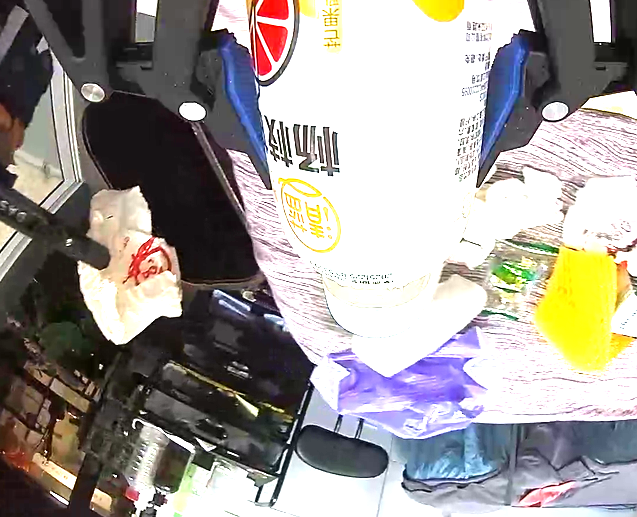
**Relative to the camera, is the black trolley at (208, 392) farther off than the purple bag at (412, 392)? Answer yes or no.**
yes

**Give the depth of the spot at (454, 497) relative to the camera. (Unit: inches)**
roughly 32.8 in

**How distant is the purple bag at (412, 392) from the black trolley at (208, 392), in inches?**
roughly 22.1 in

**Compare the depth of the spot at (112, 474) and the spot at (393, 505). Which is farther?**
the spot at (112, 474)

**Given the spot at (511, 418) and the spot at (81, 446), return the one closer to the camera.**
the spot at (511, 418)

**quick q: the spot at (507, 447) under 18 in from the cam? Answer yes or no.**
no

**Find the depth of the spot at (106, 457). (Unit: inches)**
roughly 81.7 in

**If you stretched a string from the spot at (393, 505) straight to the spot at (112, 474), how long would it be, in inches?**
roughly 91.6 in

